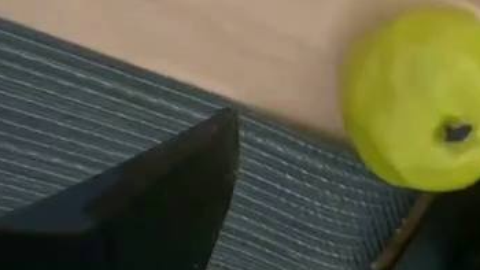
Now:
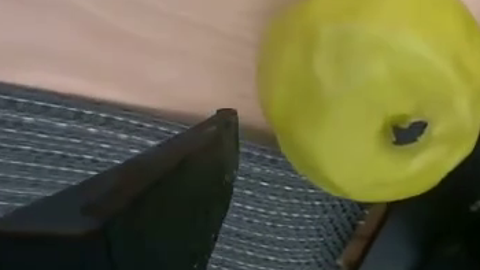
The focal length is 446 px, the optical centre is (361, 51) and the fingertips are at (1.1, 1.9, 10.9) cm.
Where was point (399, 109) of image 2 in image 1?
[452, 113]
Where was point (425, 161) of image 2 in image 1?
[469, 158]
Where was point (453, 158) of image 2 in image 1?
out of view
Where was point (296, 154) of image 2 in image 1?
[367, 146]
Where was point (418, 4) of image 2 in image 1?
[474, 36]
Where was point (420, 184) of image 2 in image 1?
[463, 178]
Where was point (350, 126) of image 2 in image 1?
[414, 122]
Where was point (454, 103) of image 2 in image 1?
out of view
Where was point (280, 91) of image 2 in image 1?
[362, 90]
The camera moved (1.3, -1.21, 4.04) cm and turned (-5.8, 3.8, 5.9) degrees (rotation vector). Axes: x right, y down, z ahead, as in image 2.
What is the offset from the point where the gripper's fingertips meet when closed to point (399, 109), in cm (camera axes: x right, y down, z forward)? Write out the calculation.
Same point in image 1: (452, 113)
Lens distortion: small
With the camera's turn undone = (452, 113) rotated by (5.8, -3.8, -5.9) degrees = (424, 59)
Disparity in y = 59 − 109 = -50 px
Pixels from centre = 59 − 51 = 8 px
Depth = (focal length × move down − pixels from centre × move ahead) ÷ disparity = (446 × (-1.21) − 8 × 4.04) ÷ (-50) = (-539.66 − 32.32) ÷ (-50) = -571.98 ÷ (-50) = 11.4 cm
Right of the camera = (x − centre x) × depth ÷ focal length = (399 − 361) × 11.4 ÷ 446 = 1.0 cm
Down from the camera = (y − centre y) × depth ÷ focal length = (109 − 51) × 11.4 ÷ 446 = 1.5 cm
From the fingertips = (right, down, depth) − fingertips = (1.0, 1.5, 11.4) − (1.1, 1.9, 10.9) = (-0.1, -0.4, 0.5) cm
Would the fingertips close on that exact spot? maybe
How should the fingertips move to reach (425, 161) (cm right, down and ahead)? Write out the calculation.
Same point in image 1: (469, 158)
Lens distortion: small
With the camera's turn undone = (469, 158) rotated by (5.8, -3.8, -5.9) degrees = (444, 100)
Disparity in y = 100 − 161 = -61 px
Pixels from centre = 100 − 51 = 49 px
Depth = (focal length × move down − pixels from centre × move ahead) ÷ disparity = (446 × (-1.21) − 49 × 4.04) ÷ (-61) = (-539.66 − 197.96) ÷ (-61) = -737.62 ÷ (-61) = 12.1 cm
Right of the camera = (x − centre x) × depth ÷ focal length = (425 − 361) × 12.1 ÷ 446 = 1.7 cm
Down from the camera = (y − centre y) × depth ÷ focal length = (161 − 51) × 12.1 ÷ 446 = 3.0 cm
From the fingertips = (right, down, depth) − fingertips = (1.7, 3.0, 12.1) − (1.1, 1.9, 10.9) = (0.6, 1.1, 1.2) cm
Would the fingertips close on that exact spot? maybe
